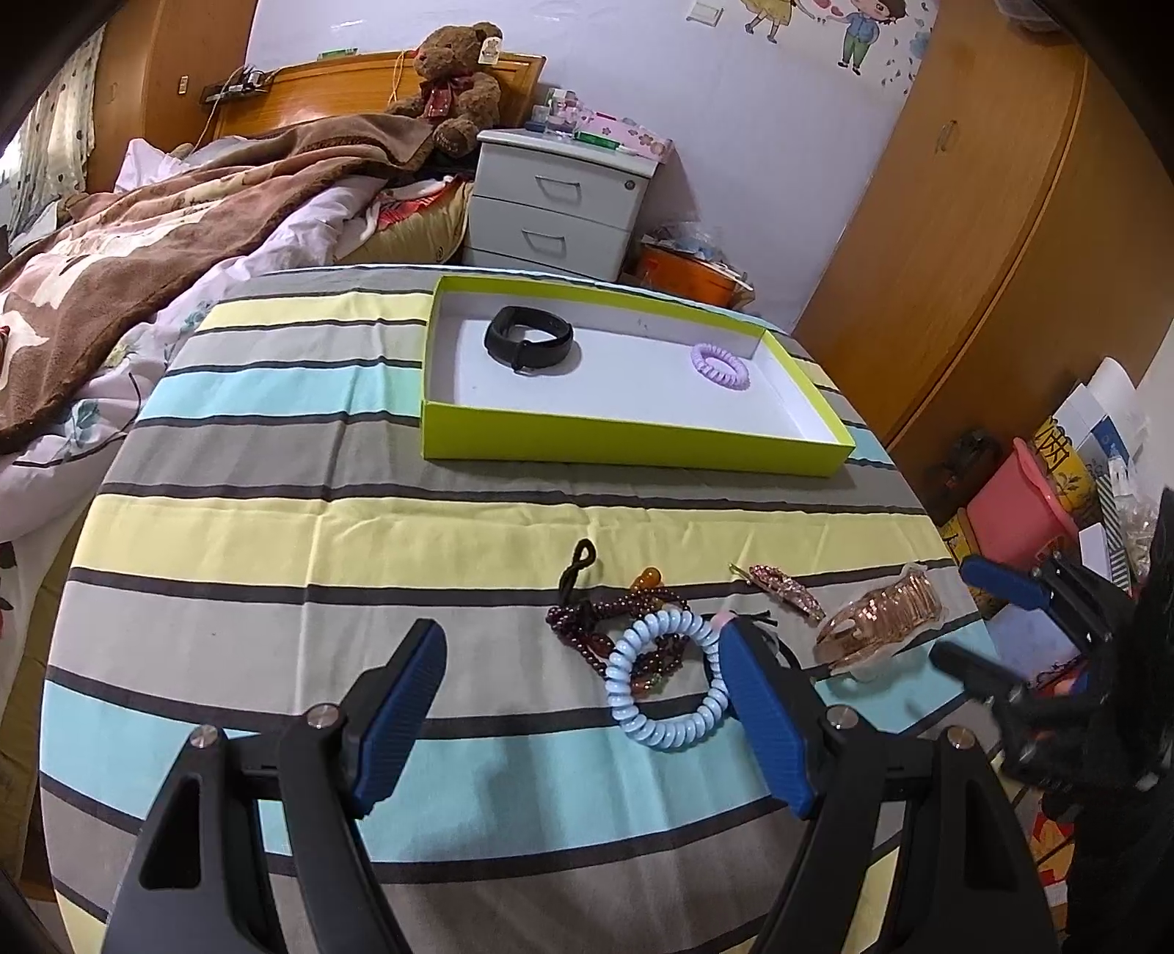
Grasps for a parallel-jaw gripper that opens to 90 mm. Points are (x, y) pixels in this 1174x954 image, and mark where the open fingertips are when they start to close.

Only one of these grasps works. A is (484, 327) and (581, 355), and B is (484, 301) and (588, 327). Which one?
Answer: A

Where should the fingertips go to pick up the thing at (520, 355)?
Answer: [[473, 334], [584, 356]]

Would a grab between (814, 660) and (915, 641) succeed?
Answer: Yes

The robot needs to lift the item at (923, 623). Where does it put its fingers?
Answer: [[845, 590], [886, 681]]

